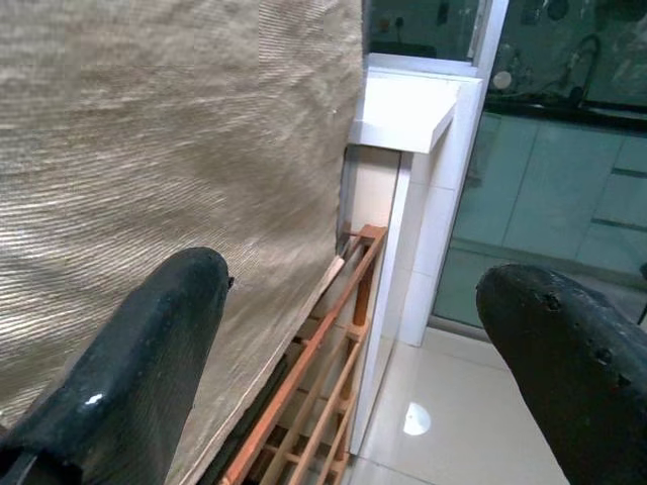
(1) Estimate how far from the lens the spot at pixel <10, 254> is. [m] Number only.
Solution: 0.136
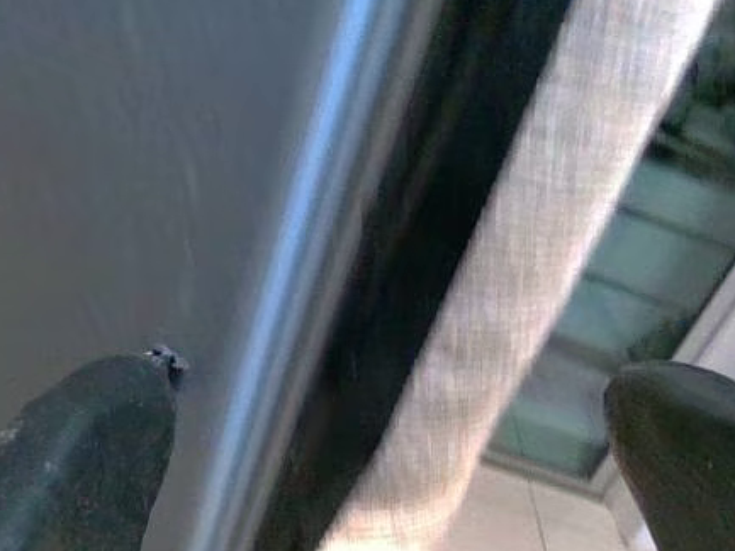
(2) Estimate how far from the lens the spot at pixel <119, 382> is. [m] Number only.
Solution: 0.081
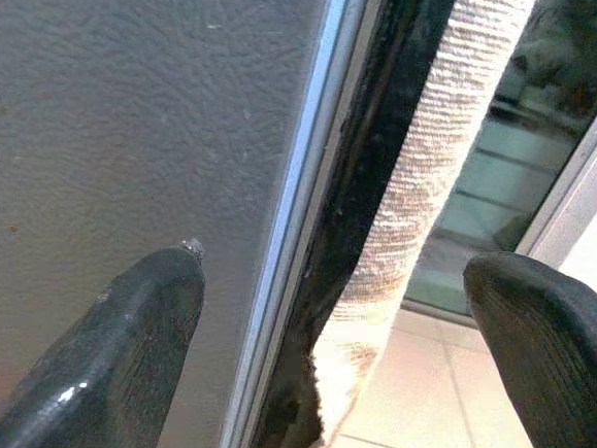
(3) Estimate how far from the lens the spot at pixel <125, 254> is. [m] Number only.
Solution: 0.123
